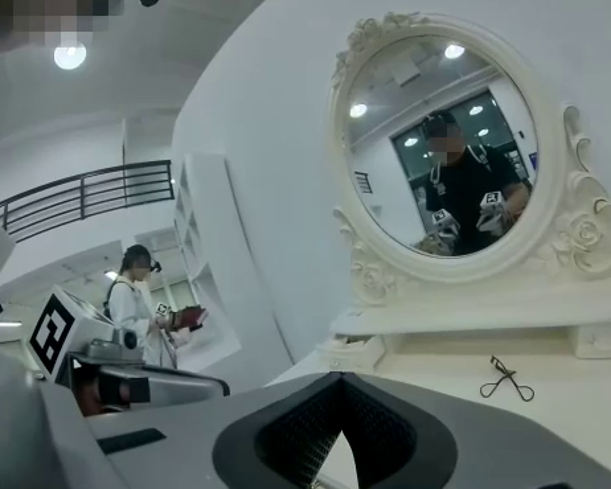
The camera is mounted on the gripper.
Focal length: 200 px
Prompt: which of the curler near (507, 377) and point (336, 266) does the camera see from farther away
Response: point (336, 266)

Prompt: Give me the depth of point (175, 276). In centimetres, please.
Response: 323.2cm

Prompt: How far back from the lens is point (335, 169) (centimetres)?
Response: 57.4cm

